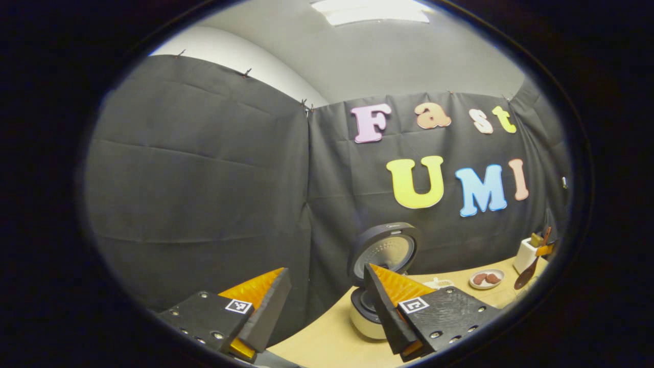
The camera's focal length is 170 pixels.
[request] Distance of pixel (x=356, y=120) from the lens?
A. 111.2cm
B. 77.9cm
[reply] A.
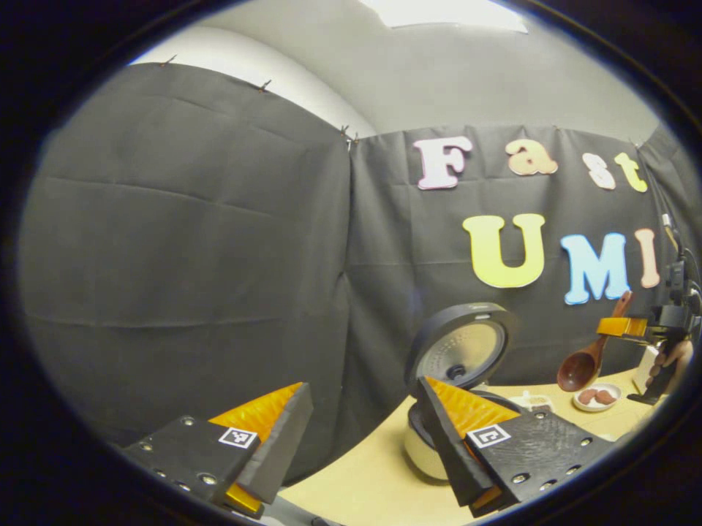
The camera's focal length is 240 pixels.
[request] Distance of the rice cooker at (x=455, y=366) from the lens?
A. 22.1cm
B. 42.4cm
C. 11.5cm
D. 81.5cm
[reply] B.
